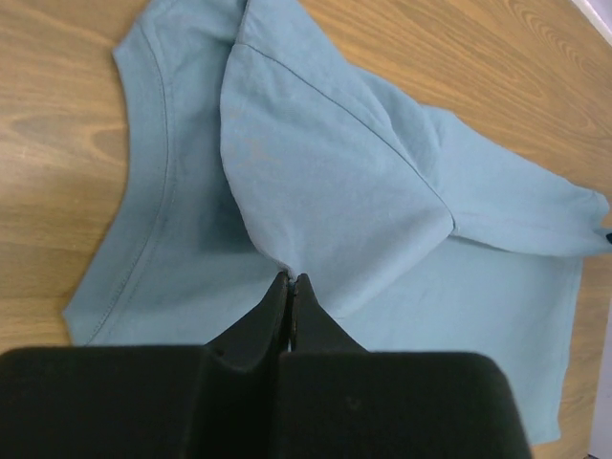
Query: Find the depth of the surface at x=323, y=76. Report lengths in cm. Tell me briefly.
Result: Close to 27 cm.
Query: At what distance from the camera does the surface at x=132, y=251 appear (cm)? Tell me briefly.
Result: Roughly 22 cm.
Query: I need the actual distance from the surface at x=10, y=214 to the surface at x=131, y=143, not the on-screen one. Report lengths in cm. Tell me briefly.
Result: Around 7 cm, point to point.
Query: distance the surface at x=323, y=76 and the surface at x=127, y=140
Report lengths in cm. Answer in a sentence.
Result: It's about 14 cm.
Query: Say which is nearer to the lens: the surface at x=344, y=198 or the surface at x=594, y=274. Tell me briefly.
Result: The surface at x=344, y=198.
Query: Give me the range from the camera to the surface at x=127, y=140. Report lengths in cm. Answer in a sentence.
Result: The surface at x=127, y=140 sits about 22 cm away.
